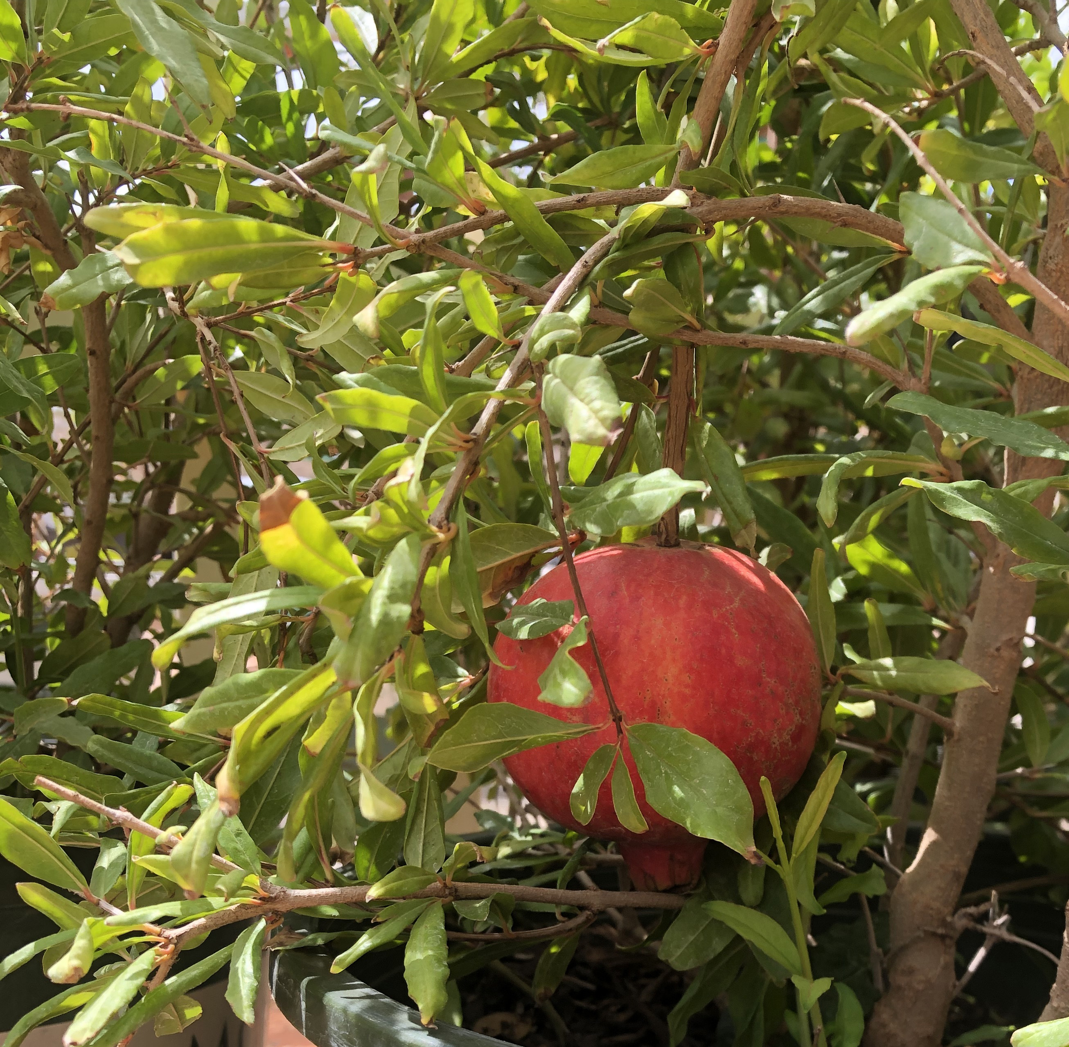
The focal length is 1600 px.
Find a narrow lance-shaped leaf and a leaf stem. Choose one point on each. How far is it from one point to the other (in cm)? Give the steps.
Narrow lance-shaped leaf: pixel (499, 736), depth ~ 39.3 cm
Leaf stem: pixel (570, 559), depth ~ 38.5 cm
Offset in the image plane ~ 4.7 cm
Depth offset = 39.3 - 38.5 = 0.8 cm
Straight-line distance = sqrt(offset in the image plane**2 + depth offset**2) = sqrt(4.7**2 + 0.8**2) = 4.8 cm
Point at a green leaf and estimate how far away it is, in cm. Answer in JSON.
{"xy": [216, 250], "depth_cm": 35.8}
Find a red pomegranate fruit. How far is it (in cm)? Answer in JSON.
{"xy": [671, 677], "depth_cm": 43.1}
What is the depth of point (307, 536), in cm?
32.6
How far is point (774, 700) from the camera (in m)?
0.443
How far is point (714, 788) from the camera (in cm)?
38.6
